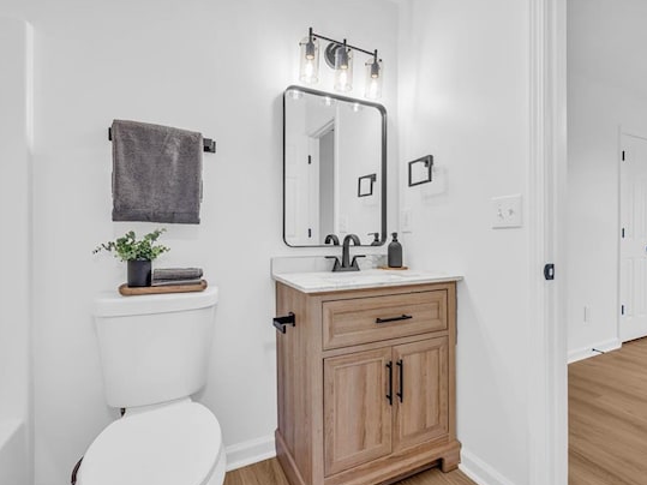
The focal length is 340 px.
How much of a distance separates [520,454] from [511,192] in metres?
0.98

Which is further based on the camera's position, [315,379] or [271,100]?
[271,100]

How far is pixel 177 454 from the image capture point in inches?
37.4

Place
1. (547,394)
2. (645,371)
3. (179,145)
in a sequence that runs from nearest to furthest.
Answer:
(547,394) < (179,145) < (645,371)

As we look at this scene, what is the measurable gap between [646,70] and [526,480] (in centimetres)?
330

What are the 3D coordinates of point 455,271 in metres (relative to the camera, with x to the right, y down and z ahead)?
(0.61, 0.13, 1.54)

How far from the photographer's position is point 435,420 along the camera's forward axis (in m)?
1.45

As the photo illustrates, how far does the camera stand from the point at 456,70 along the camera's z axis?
1.53 m

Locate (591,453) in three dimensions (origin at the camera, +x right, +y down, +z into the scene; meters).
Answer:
(1.24, 0.98, 1.55)

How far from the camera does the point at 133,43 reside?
4.64 ft

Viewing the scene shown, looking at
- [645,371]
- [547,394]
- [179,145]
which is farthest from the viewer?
[645,371]

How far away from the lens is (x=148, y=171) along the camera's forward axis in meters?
1.37

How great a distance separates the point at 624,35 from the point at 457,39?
164cm

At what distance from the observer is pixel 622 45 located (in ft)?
7.61

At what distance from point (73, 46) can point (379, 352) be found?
1678mm

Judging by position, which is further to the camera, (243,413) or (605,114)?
(605,114)

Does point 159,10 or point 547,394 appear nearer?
point 547,394

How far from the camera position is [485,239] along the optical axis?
4.54 ft

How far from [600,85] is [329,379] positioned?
342 cm

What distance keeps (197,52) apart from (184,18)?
146mm

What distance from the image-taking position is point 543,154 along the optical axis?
1156 mm

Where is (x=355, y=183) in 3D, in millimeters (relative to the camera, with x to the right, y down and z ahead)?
(179, -325, 1838)

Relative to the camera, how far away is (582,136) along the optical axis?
108 inches
